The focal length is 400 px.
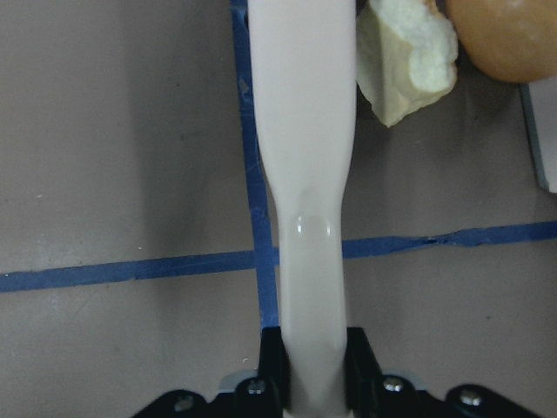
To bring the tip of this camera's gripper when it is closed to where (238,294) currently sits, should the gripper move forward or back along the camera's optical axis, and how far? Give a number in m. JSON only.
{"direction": "forward", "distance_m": 0.057}

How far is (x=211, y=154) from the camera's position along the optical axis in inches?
8.51

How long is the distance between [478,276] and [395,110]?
105 mm

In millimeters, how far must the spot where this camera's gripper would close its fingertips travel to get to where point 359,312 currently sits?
68

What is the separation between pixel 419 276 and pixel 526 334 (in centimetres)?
7.1

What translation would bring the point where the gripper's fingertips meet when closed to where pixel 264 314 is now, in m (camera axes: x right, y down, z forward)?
(-0.022, -0.001, 0.058)

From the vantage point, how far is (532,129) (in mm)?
224

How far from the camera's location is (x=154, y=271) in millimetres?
215

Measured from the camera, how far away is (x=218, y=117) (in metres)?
0.216

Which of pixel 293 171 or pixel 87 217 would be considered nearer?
pixel 293 171

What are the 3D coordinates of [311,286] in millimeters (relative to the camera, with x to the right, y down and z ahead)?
(10, 27, 137)

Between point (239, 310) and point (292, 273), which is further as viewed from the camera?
point (239, 310)

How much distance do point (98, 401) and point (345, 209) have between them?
168mm

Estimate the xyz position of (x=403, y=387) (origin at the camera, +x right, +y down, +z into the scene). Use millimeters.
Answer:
(34, 50, 111)

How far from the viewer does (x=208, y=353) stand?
8.55 inches

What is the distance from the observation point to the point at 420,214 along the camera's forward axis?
0.729ft

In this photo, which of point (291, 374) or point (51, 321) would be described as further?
point (51, 321)

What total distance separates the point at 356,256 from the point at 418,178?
55 millimetres

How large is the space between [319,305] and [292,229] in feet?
0.089

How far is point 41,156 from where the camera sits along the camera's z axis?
0.212m

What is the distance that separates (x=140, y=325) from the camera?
0.215 meters

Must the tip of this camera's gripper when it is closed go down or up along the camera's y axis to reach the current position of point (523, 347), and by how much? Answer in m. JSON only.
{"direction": "down", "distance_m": 0.020}

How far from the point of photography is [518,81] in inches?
7.69

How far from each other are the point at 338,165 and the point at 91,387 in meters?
0.180

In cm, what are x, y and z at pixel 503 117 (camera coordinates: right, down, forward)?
(12.3, -5.0, 22.4)
